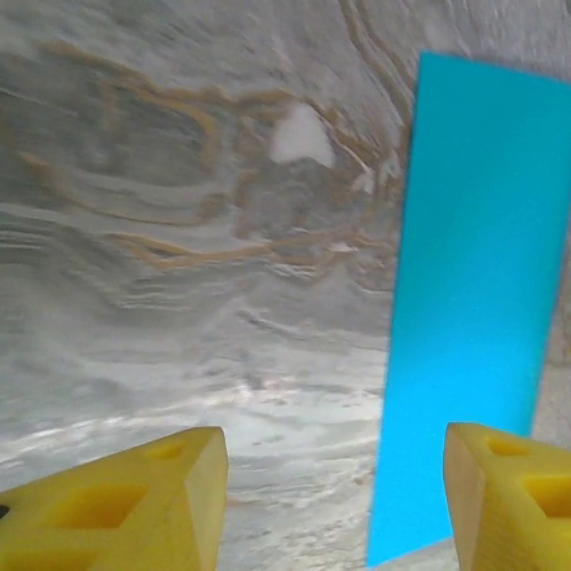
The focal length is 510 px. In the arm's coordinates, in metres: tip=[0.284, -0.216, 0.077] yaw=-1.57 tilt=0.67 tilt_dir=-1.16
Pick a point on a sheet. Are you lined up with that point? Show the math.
Sheet: pixel (487, 286)
Going straight down, the gripper lands at: (201, 351)
Error right in the picture ≈ 0.125 m
Error up in the picture ≈ 0.000 m
Picture right, in the arm's axes = (cos(yaw), sin(yaw)) = (cos(-1.57), sin(-1.57)) = (0.001, -1.000)
Picture up, in the arm's axes = (-sin(yaw), cos(yaw)) = (1.000, 0.001)
Move = error right × picture right + error up × picture up = 0.125 × (0.001, -1.000) + 0.000 × (1.000, 0.001) = (0.000, -0.125) m
Target = tip + move = (0.284, -0.216) + (0.000, -0.125) = (0.284, -0.341) m
Distance to move = √(0.000² + (-0.125)²) = 0.125 m
Lined up (within 0.02 m)? 0.125 ≥ 0.02, so no
